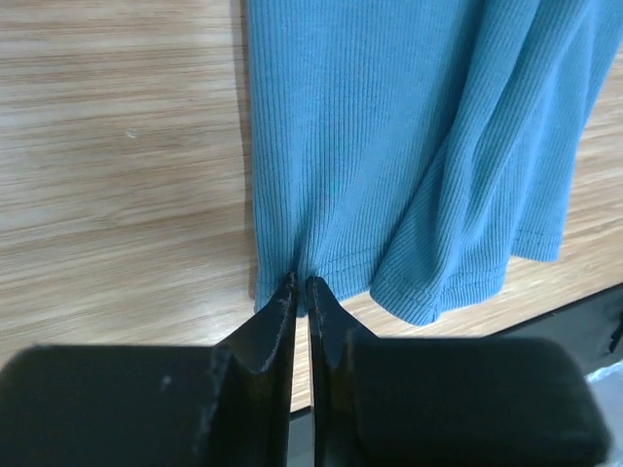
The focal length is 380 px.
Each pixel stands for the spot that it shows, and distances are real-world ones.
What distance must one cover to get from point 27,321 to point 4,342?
0.01 meters

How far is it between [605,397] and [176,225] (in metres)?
0.51

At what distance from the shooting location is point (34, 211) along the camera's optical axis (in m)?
0.11

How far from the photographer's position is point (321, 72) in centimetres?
12.6

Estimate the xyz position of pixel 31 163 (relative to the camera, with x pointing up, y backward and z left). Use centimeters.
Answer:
(1.9, -10.2, 7.6)

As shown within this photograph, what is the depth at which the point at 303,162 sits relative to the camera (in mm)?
137

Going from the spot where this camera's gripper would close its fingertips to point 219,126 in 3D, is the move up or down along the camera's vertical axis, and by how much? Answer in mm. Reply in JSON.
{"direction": "up", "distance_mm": 52}

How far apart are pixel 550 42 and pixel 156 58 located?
0.14m

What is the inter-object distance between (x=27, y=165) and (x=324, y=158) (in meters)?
0.09

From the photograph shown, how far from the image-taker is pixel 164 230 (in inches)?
4.98

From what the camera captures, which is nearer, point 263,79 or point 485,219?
point 263,79

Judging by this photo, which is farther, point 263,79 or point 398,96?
point 398,96

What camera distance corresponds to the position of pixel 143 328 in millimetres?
142

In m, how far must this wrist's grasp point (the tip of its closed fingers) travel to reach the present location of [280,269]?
0.01

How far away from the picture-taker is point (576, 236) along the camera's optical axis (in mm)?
236

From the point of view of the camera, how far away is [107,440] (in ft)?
0.09

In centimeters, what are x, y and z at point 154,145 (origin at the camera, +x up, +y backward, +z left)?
(2.7, -11.2, 4.7)

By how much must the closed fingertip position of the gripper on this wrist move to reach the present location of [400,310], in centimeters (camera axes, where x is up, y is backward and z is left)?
(-1.6, -2.6, -4.4)

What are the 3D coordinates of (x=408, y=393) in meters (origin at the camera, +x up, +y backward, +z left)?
(-0.013, -0.031, -0.008)

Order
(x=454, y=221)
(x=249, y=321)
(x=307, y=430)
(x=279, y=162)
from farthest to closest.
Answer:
(x=307, y=430), (x=454, y=221), (x=279, y=162), (x=249, y=321)

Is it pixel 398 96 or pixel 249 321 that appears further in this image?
pixel 398 96

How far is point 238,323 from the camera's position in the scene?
0.16 m

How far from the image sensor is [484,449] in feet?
0.09

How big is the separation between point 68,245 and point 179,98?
5.6 centimetres

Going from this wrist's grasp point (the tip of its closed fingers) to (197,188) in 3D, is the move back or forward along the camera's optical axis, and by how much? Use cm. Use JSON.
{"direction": "back", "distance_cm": 2.5}

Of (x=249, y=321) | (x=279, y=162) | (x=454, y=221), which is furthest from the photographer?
(x=454, y=221)

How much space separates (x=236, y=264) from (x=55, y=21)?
0.09 m
